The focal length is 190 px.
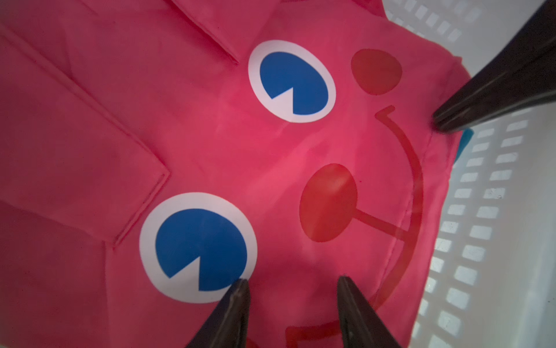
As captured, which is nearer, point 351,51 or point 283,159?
point 283,159

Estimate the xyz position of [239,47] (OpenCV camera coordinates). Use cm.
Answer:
(-2.5, -6.6, 10.9)

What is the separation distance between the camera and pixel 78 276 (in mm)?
82

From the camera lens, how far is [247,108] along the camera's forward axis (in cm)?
10.9

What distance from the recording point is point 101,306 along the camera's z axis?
83 mm

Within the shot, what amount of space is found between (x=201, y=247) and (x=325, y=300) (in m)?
0.070

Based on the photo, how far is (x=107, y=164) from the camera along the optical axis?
0.085 m

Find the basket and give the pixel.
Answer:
(481, 210)

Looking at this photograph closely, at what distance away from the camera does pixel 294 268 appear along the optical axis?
0.104 meters

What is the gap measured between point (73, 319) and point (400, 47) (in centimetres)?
23.9

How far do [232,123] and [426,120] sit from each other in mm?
128

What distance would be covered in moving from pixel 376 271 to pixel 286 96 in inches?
4.22

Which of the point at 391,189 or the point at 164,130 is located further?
the point at 391,189

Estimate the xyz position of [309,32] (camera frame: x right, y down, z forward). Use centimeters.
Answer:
(1.8, -8.9, 13.1)

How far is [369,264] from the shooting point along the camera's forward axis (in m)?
0.110

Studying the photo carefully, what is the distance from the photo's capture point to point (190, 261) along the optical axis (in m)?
0.093

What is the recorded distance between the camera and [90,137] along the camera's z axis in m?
0.083

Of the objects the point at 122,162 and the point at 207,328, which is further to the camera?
the point at 122,162
